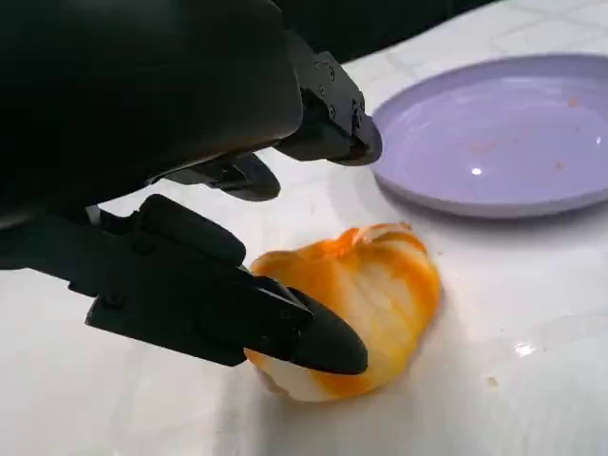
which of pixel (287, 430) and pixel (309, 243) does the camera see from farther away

Pixel (309, 243).

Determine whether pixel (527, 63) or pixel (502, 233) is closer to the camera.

Pixel (502, 233).

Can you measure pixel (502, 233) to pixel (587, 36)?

306 millimeters.

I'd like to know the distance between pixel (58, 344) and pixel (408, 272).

242 millimeters.

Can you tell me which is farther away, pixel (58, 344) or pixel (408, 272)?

Pixel (58, 344).

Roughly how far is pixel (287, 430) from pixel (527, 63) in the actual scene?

332 millimeters.

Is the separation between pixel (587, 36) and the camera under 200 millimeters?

No.

